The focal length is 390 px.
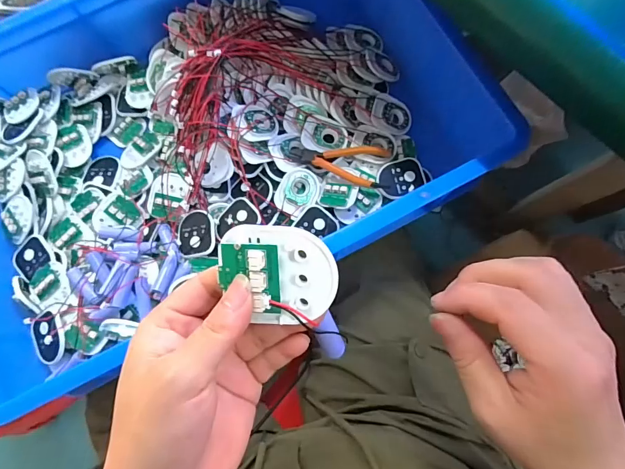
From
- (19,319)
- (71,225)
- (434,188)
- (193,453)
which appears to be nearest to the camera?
(193,453)

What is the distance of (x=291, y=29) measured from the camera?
0.504 m

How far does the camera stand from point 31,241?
465mm

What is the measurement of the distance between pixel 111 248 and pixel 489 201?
0.857m

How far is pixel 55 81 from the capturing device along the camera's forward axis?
50.5cm

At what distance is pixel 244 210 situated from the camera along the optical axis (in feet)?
1.537

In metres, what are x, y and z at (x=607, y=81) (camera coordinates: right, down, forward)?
(0.211, -0.109, 0.276)

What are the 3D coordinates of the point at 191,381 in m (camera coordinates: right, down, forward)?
(-0.051, 0.061, 0.161)

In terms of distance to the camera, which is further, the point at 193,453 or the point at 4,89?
the point at 4,89

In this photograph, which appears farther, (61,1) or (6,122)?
(6,122)

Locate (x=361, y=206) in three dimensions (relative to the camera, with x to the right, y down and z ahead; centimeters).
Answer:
(6.0, -3.4, 47.4)

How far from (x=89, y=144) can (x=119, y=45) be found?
5.50 inches

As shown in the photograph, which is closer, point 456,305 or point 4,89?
point 456,305

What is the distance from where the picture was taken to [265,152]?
47.4 centimetres

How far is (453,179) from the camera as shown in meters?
0.384

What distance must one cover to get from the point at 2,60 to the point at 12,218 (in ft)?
0.629

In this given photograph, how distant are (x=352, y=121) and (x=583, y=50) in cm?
26.3

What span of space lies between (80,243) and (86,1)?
287 millimetres

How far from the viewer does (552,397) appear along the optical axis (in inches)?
6.17

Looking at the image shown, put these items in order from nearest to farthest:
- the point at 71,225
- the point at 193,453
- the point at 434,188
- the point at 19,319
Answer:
1. the point at 193,453
2. the point at 434,188
3. the point at 19,319
4. the point at 71,225

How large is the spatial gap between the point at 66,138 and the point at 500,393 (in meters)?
0.560

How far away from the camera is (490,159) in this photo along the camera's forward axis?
1.356 ft

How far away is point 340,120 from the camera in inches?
19.51
